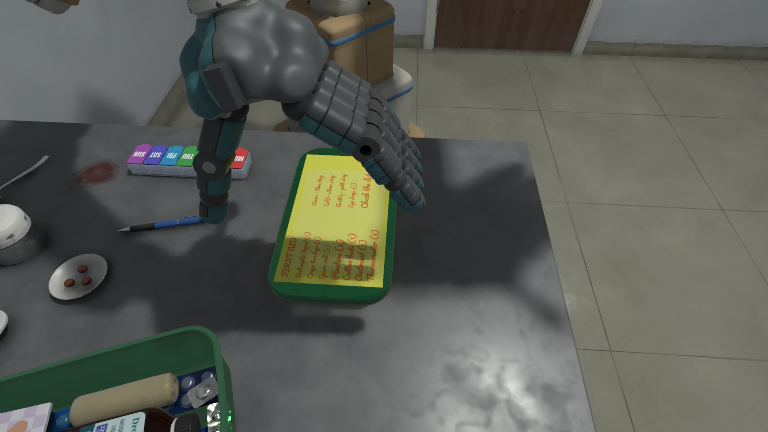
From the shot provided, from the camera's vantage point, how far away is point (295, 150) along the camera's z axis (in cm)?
70.1

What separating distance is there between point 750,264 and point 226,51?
184.8 cm

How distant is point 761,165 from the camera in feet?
5.862

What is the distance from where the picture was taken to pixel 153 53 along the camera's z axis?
1819 mm

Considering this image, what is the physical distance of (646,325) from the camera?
1315 mm

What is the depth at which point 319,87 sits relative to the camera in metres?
0.342

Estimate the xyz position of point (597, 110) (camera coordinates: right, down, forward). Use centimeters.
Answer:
(104.2, -51.5, 203.1)

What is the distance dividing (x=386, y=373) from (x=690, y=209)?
5.505ft

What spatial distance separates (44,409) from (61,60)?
4.455ft

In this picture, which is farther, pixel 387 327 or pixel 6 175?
pixel 6 175

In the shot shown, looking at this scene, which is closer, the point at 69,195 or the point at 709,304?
the point at 69,195

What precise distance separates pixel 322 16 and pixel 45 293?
68.9cm

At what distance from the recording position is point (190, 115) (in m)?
1.991

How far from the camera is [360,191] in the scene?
62.5 centimetres

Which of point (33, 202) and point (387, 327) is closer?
point (387, 327)

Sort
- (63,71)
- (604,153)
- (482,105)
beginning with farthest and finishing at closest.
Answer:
(482,105), (604,153), (63,71)

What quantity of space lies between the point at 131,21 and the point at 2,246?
4.913 feet

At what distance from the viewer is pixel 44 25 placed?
126.7 centimetres

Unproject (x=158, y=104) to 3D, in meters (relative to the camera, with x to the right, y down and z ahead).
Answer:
(-1.016, -0.502, 1.875)

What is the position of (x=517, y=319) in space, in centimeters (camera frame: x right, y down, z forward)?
(16.3, 12.6, 50.7)

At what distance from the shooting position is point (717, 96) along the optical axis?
211.0 cm

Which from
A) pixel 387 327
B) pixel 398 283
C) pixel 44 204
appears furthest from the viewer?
pixel 44 204

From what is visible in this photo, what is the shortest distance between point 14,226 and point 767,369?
180.1 cm
